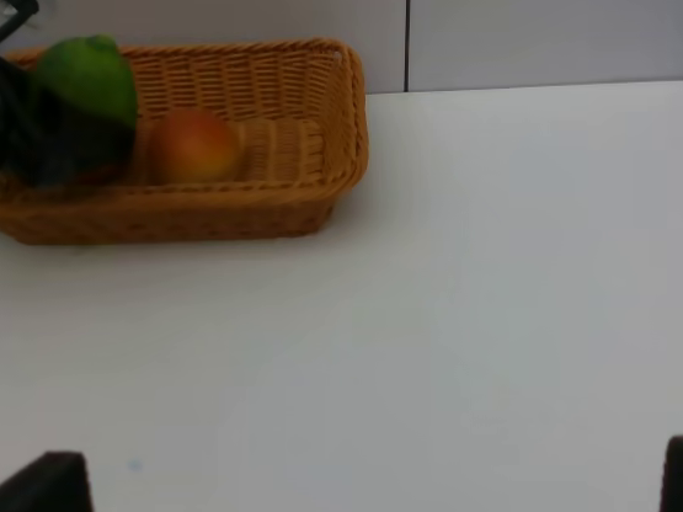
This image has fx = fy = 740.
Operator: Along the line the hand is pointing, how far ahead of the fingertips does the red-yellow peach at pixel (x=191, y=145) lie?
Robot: roughly 0.412 meters
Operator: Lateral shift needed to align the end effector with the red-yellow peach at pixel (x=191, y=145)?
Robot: left: 0.112 meters
